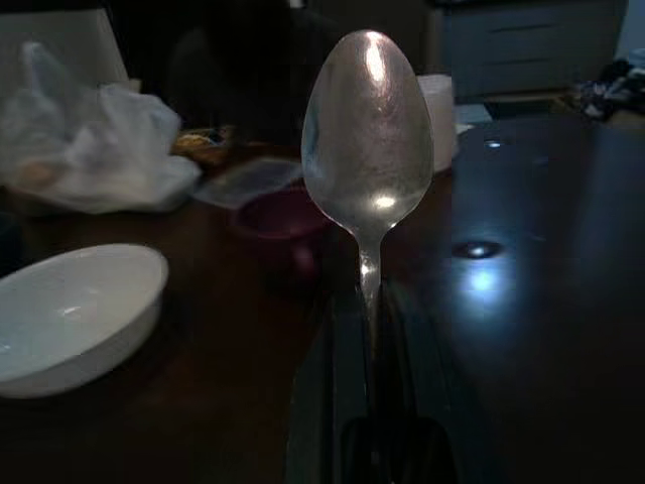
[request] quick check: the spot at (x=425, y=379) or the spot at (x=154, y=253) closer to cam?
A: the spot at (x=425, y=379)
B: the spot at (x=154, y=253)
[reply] A
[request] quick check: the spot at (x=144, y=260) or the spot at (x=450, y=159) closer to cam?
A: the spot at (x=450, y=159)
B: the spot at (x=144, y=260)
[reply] B
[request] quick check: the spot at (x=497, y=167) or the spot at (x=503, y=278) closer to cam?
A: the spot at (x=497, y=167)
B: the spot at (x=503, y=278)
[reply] B
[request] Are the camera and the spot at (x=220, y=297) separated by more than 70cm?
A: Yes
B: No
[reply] B
